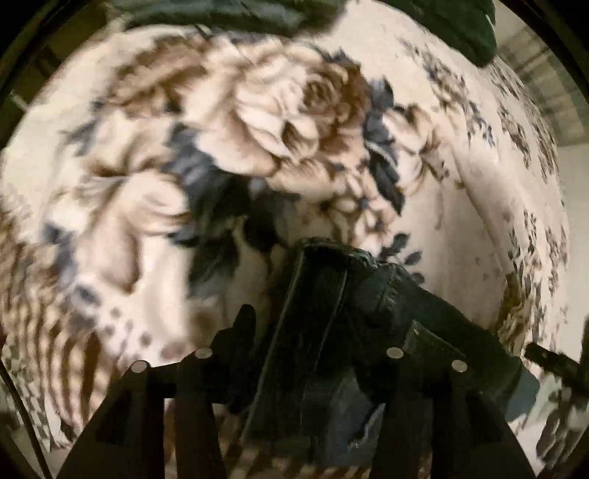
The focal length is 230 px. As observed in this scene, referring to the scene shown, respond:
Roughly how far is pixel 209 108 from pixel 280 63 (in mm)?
91

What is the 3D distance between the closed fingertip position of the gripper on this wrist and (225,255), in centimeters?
6.0

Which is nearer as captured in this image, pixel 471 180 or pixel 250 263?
pixel 250 263

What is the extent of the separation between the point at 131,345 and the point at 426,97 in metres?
0.415

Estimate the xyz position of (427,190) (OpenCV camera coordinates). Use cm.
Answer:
(13.4, -6.0, 19.7)

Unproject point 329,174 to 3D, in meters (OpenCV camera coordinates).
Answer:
(0.025, -0.059, 0.168)

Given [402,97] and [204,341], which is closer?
[204,341]

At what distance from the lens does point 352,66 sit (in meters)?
0.188

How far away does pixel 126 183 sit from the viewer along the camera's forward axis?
0.440 feet

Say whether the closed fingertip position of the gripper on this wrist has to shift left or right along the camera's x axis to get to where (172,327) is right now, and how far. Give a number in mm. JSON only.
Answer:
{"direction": "left", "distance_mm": 87}

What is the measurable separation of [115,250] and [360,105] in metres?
0.254

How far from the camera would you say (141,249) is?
13.4 cm

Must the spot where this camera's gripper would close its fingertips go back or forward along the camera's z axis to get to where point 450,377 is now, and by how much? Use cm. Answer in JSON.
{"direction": "back", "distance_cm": 7.8}

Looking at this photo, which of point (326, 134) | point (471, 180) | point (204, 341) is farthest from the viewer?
point (471, 180)

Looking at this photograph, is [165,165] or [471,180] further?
[471,180]

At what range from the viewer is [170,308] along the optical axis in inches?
5.29

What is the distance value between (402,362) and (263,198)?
134mm

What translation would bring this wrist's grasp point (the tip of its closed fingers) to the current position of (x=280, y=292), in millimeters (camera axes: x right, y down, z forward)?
(-11, -4, 22)

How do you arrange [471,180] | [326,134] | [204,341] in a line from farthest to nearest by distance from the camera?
[471,180] > [326,134] > [204,341]

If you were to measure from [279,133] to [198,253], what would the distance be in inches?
4.37

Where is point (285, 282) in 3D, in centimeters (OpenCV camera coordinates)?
(-0.9, 2.3, 15.4)

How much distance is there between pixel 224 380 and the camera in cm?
6.5

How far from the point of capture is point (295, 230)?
161 mm

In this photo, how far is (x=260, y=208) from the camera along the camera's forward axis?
157 millimetres

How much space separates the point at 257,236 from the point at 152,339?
11.0 centimetres

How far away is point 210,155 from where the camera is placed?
150mm

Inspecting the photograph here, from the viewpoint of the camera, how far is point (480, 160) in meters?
0.225
